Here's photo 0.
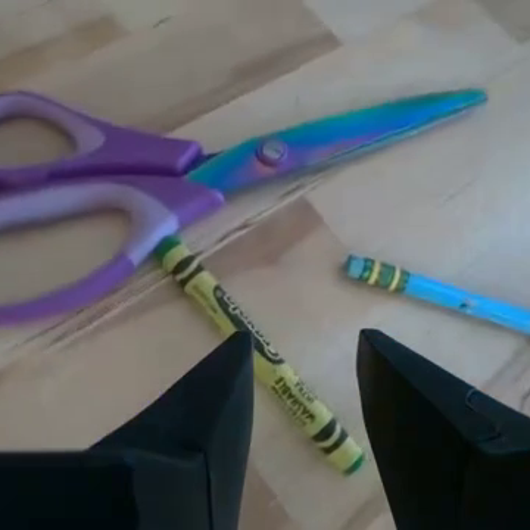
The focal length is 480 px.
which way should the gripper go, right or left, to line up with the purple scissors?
Left
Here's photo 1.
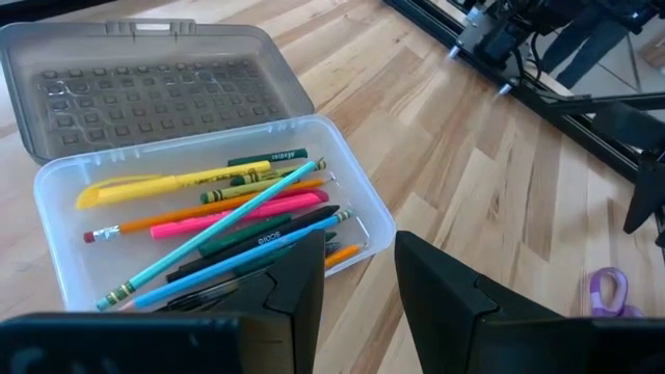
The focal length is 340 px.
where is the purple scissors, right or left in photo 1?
Right
